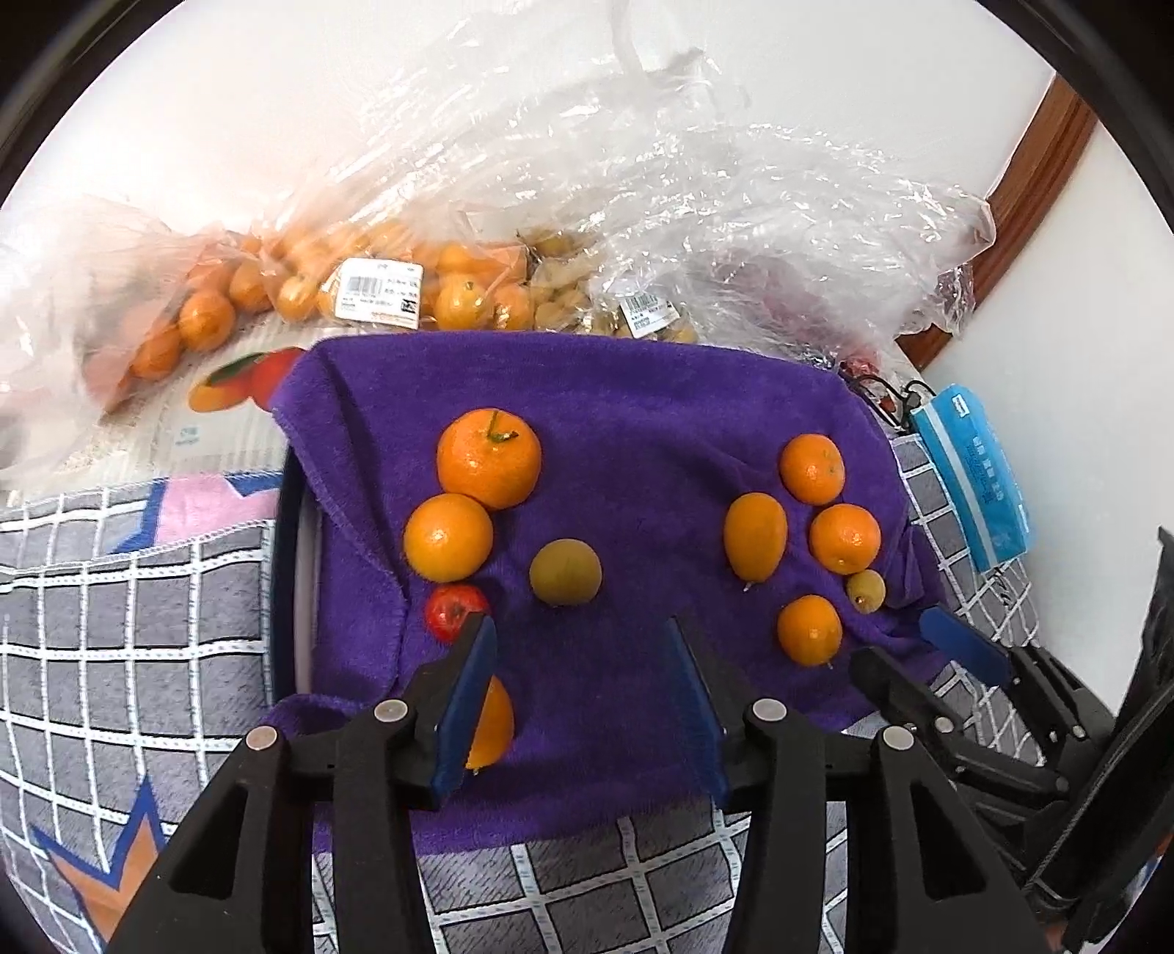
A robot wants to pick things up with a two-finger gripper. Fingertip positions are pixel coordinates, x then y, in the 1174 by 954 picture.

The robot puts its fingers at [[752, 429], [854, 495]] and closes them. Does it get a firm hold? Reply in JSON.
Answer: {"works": true}

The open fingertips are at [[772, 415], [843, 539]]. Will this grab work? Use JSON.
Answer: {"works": false, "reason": "blocked"}

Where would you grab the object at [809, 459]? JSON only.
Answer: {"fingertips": [[756, 468], [849, 485]]}

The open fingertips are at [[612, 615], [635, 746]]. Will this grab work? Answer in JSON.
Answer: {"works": false, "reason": "misses"}

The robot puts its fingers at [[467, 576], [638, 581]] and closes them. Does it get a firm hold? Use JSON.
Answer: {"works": false, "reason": "blocked"}

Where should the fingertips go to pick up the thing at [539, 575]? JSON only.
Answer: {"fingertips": [[558, 529], [564, 631]]}

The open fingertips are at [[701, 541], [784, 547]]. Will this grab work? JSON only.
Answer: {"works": true}

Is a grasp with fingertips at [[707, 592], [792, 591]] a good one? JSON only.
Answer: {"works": false, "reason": "slips"}

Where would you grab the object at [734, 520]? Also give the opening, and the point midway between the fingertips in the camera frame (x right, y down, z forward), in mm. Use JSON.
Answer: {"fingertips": [[693, 534], [790, 552]], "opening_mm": 58, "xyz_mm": [81, 17, 210]}

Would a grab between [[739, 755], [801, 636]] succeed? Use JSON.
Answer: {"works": false, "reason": "finger_hits_object"}

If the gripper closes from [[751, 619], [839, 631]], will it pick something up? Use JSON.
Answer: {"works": true}

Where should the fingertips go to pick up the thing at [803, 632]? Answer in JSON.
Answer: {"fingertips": [[782, 583], [814, 688]]}

